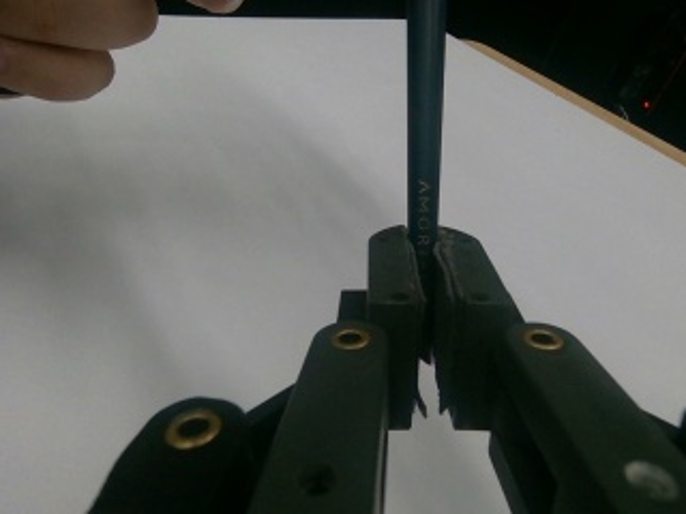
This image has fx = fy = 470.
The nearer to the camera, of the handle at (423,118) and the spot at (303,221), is the handle at (423,118).
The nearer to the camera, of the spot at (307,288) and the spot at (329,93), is the spot at (307,288).
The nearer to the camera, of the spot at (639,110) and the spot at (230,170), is the spot at (230,170).
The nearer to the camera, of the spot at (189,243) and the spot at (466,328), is the spot at (466,328).
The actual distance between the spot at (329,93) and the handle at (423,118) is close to 0.27 metres.
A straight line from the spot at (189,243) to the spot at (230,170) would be 0.06 metres long.
